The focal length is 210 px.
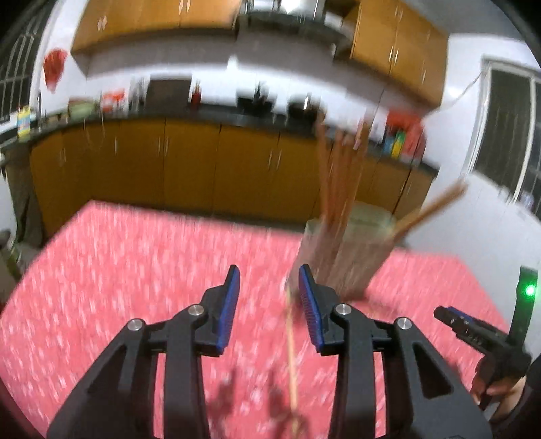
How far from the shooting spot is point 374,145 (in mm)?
1762

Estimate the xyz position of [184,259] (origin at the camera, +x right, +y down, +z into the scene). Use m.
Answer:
(-0.144, 0.067, 0.328)

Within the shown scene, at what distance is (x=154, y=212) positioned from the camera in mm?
1441

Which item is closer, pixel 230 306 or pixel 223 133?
pixel 230 306

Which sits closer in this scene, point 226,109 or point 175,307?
point 175,307

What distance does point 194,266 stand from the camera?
321 mm

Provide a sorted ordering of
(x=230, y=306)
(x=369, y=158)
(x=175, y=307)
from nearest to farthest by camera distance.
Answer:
(x=230, y=306) → (x=175, y=307) → (x=369, y=158)

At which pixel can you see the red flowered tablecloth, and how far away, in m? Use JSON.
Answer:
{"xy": [135, 270], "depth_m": 0.276}

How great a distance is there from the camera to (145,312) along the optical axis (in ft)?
0.732

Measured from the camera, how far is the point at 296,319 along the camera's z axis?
10.87 inches

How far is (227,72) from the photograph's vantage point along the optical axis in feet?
4.709

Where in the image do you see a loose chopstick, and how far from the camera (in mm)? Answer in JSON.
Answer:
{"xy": [291, 355], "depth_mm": 223}

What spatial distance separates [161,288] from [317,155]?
1.310 meters

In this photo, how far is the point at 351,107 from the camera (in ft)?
5.529

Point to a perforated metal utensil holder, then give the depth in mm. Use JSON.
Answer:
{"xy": [345, 257], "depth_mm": 254}

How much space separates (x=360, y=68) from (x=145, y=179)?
2.026m

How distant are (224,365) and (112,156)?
159.2 cm

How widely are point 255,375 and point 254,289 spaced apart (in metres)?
0.139

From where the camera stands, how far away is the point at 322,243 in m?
0.238

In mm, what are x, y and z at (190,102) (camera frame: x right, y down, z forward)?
(-683, -1018, 1491)
